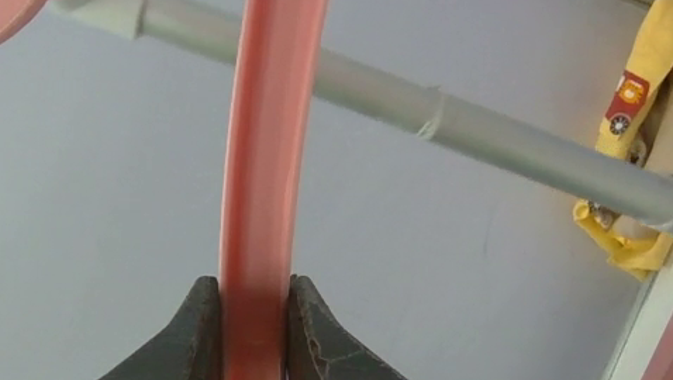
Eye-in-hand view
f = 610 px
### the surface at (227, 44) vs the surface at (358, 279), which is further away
surface at (358, 279)

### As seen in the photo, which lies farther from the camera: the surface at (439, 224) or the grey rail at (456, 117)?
surface at (439, 224)

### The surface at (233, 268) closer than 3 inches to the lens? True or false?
False.

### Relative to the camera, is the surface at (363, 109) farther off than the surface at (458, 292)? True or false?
False.

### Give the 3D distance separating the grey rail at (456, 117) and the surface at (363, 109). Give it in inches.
1.5

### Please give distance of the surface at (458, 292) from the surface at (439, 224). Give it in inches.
3.2

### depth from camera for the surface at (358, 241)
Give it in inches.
27.0

